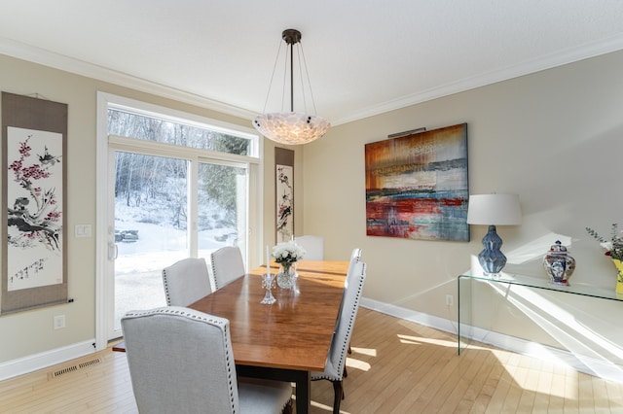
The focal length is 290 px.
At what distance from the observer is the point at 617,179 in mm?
2248

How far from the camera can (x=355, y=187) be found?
4.02 meters

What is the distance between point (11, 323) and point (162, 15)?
2691 mm

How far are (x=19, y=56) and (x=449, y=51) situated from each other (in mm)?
3565

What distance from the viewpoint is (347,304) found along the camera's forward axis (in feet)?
5.36

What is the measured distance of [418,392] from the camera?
2.12m

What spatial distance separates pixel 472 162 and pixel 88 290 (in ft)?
13.0

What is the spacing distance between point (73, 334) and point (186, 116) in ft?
7.99

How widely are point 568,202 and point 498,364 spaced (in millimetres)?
1505

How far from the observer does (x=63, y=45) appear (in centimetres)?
237

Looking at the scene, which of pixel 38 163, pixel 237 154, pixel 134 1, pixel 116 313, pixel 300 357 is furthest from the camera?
pixel 237 154

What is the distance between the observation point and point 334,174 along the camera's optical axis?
4.30 m

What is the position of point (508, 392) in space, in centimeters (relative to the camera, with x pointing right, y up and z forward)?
(144, -135, 211)

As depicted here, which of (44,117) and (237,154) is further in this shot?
(237,154)

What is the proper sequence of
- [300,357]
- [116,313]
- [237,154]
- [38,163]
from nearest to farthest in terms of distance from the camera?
[300,357], [38,163], [116,313], [237,154]

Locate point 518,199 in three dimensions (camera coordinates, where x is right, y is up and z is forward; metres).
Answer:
(1.83, 0.06, 2.56)

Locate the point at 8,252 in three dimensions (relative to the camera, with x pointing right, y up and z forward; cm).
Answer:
(-245, -37, 233)

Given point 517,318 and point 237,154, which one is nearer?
point 517,318

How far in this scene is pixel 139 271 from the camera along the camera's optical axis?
3100 millimetres

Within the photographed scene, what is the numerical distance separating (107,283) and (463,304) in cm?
358

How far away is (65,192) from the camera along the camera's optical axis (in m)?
2.58

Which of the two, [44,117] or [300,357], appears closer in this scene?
[300,357]

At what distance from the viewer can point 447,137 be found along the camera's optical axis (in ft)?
10.2
